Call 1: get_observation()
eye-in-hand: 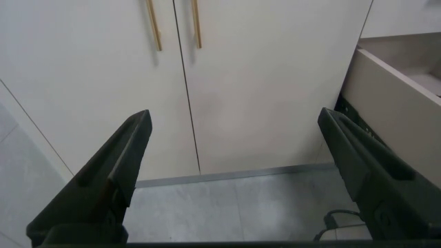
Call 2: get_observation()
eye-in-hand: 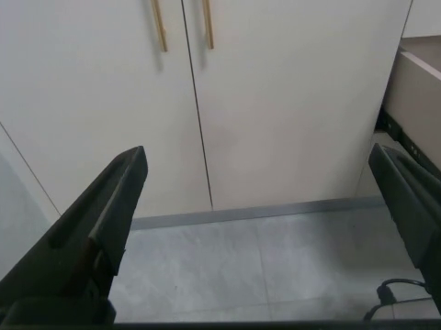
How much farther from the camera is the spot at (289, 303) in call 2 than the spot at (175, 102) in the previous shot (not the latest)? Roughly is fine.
0.16m
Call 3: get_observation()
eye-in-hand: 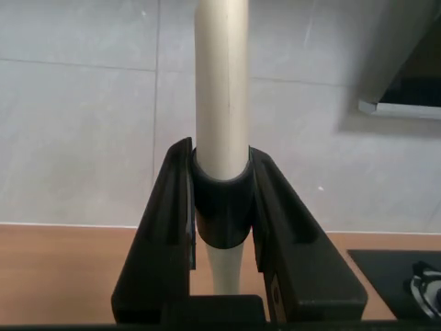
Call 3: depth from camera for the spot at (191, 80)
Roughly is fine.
around 0.65m
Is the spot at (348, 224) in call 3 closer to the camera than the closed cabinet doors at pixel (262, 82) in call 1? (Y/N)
N
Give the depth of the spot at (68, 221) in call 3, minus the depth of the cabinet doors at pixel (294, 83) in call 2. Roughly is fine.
0.15m
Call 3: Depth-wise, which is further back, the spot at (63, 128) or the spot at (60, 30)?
the spot at (63, 128)
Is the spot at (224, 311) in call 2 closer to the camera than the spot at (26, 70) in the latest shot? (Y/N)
N
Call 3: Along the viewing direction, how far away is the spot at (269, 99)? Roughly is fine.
around 0.70m
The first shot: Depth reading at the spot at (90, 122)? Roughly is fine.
around 0.59m
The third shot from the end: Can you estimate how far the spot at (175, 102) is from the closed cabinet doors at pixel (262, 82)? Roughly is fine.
around 0.23m
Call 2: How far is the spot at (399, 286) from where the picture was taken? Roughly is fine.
around 0.75m
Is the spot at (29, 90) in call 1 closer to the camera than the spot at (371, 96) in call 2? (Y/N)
Y
